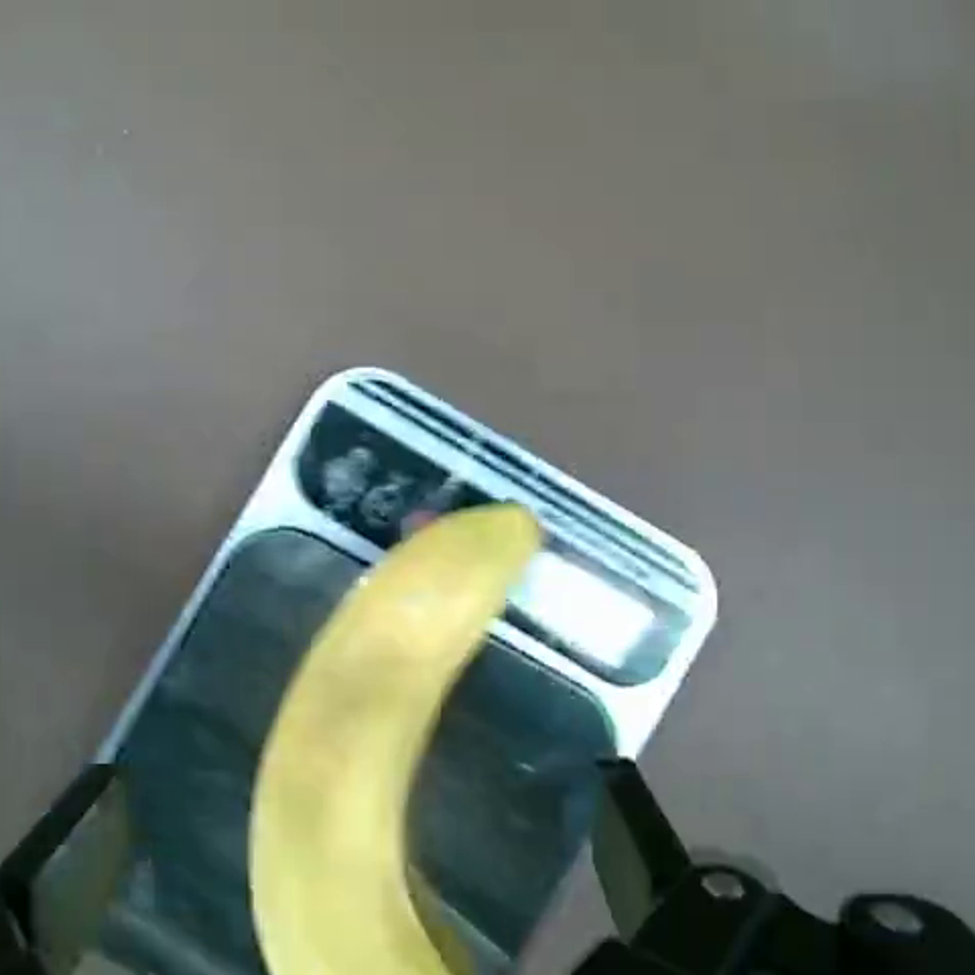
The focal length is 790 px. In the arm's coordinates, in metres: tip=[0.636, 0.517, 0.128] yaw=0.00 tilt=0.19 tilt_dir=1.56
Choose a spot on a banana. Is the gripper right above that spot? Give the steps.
Banana: pixel (368, 752)
Where the gripper would land: (380, 708)
Offset right in the picture ~ -0.003 m
Offset up in the picture ~ -0.012 m
Picture right, in the arm's axes = (cos(yaw), sin(yaw)) = (cos(0.00), sin(0.00)) = (1.000, 0.000)
Picture up, in the arm's axes = (-sin(yaw), cos(yaw)) = (0.000, 1.000)
Move = offset right * picture right + offset up * picture up = -0.003 * (1.000, 0.000) + (-0.012) * (0.000, 1.000) = (-0.003, -0.012) m
Target = tip + move = (0.636, 0.517) + (-0.003, -0.012) = (0.633, 0.505) m
Distance to move = sqrt((-0.003)**2 + (-0.012)**2) = 0.012 m
Lined up (within 0.02 m)? 0.012 < 0.02, so yes
